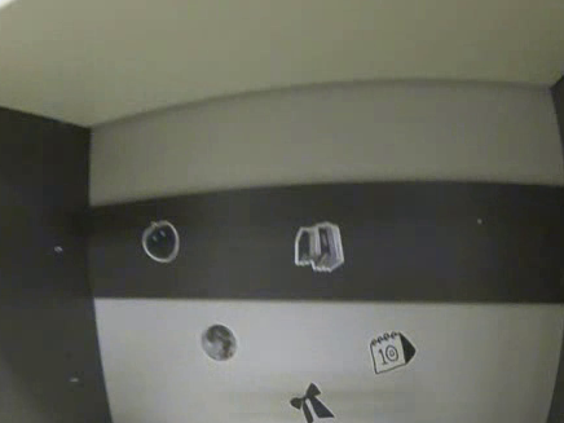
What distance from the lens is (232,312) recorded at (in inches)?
15.46

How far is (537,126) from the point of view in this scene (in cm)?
33.7

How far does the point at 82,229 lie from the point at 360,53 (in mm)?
360

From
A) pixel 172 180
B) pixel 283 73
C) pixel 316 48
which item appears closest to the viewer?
pixel 316 48

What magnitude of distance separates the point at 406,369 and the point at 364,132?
0.254m

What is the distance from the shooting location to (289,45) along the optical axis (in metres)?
0.319

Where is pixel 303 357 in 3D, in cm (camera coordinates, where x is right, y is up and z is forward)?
(2.1, -15.6, 36.8)

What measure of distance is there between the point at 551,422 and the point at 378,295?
0.732 ft

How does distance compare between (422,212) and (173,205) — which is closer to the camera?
(422,212)

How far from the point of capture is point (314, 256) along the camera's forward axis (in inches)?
14.87

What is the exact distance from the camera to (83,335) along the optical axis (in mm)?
412

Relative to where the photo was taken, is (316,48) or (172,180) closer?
(316,48)

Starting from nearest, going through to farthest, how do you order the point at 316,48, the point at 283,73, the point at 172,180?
1. the point at 316,48
2. the point at 283,73
3. the point at 172,180

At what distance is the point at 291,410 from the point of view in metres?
0.364

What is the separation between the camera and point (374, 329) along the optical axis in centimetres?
35.4

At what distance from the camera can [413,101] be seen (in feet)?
1.227

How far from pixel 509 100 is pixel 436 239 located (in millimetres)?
178

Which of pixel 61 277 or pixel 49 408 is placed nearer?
pixel 49 408

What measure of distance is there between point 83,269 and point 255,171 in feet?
0.769

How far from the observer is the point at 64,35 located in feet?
0.823

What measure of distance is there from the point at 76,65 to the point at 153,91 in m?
0.099

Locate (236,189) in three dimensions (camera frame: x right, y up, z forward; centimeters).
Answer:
(-4.5, 2.6, 40.9)

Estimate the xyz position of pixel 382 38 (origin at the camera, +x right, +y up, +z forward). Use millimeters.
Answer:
(78, 163, 299)
